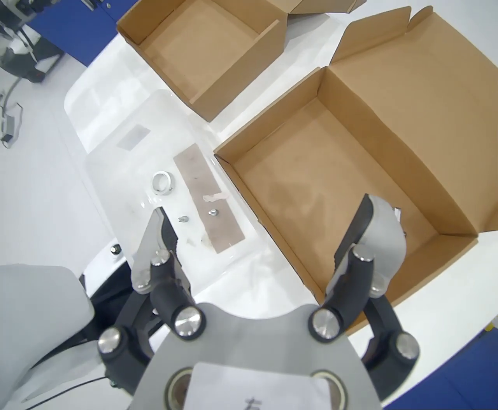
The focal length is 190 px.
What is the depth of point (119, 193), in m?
0.334
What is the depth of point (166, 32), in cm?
41.9
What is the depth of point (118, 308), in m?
0.691
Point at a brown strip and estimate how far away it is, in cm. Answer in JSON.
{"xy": [223, 231], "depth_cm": 34.6}
